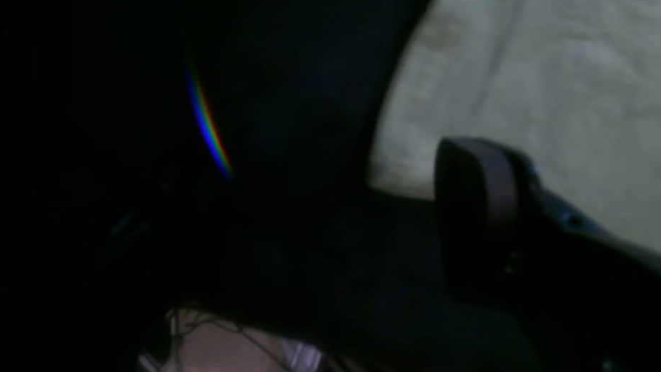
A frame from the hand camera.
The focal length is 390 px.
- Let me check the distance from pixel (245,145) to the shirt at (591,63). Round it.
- 17 centimetres
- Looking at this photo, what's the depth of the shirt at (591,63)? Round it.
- 18 centimetres
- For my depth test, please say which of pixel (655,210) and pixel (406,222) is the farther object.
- Pixel (655,210)
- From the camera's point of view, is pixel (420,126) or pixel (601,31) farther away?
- Pixel (601,31)
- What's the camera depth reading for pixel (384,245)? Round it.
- 14 centimetres
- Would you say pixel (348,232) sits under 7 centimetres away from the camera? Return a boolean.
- False
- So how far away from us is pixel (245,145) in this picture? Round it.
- 13 centimetres
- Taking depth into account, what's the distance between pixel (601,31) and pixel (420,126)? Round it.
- 11 centimetres
